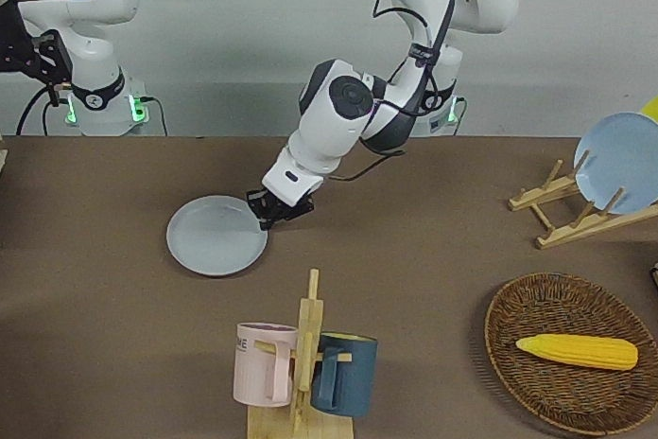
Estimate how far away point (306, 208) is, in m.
1.04
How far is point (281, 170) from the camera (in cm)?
89.4
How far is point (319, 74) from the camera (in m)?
0.88
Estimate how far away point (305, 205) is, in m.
1.04
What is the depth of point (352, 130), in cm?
82.2
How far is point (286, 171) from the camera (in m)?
0.90
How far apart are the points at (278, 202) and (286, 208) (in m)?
0.03
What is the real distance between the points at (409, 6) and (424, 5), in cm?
2.5
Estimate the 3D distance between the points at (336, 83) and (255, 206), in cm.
28.1
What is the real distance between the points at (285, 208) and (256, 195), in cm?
5.9
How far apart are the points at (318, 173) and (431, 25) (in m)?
0.27
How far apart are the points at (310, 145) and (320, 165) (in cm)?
4.1
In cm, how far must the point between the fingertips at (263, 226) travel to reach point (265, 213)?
5.5
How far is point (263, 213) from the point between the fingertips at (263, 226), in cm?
5.8
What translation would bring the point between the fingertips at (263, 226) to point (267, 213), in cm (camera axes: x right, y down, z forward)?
0.8, -2.2, -5.8
